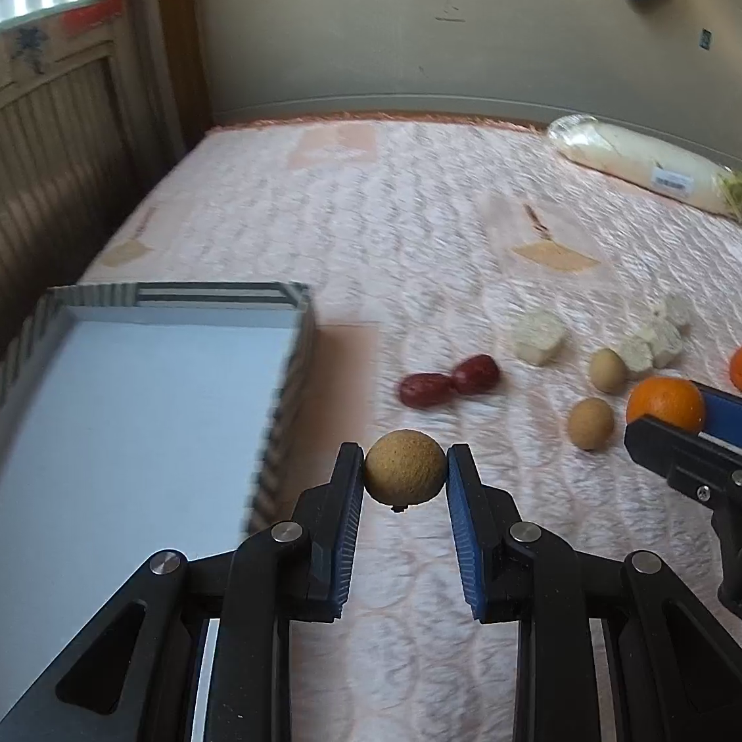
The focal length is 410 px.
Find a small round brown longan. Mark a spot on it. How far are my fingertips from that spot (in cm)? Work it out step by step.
Where the fingertips would meet: at (401, 466), depth ≈ 13.1 cm
Small round brown longan: at (405, 466), depth ≈ 10.8 cm
Ahead = object depth - fingertip depth = 10.8 - 13.1 = -2.3 cm
Right of the fingertips ≈ 0.1 cm
Down from the fingertips ≈ -0.6 cm
Total distance = √(ahead² + right² + down²) = √((-2.3)² + 0.1² + (-0.6)²) = 2.4 cm
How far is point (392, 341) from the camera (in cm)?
24.2
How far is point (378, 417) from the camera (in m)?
0.209
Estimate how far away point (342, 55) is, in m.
0.579
